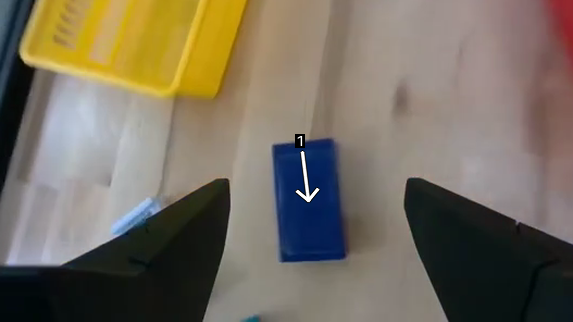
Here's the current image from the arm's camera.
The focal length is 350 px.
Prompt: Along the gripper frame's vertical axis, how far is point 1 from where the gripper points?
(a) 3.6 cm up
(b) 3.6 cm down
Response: b

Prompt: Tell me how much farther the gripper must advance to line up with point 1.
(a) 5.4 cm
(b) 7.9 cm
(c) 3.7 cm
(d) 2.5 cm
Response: a

